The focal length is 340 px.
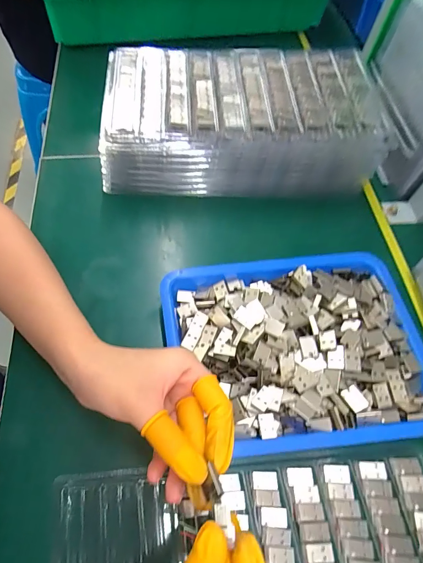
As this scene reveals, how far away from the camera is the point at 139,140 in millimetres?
370

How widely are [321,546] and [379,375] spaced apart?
0.456ft

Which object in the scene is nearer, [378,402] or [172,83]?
[378,402]

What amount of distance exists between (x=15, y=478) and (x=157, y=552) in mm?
123

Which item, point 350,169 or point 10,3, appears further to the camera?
point 10,3

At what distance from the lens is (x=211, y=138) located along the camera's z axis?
381 millimetres

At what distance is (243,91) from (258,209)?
0.411ft

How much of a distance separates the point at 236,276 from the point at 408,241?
236 mm

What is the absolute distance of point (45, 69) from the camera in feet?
3.231

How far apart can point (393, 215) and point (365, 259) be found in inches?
4.06

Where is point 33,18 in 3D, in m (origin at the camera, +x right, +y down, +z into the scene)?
(-0.431, -0.613, 0.862)

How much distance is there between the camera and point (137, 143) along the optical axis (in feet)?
1.221

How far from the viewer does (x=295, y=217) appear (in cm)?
43.8

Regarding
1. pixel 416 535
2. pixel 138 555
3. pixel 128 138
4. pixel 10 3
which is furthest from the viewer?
pixel 10 3

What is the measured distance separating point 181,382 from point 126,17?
598 mm

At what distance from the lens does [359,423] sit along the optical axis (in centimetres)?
27.2

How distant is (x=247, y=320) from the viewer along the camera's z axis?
29.1 cm

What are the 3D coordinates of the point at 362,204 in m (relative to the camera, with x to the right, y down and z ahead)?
(0.162, -0.079, 0.428)

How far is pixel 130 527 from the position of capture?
0.223 metres

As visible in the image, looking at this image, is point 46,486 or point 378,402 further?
point 378,402

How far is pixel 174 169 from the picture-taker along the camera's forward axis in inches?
15.78

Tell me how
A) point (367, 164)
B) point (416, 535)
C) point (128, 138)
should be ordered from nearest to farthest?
point (416, 535) → point (128, 138) → point (367, 164)

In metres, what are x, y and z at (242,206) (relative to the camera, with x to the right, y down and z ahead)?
(0.032, -0.083, 0.433)
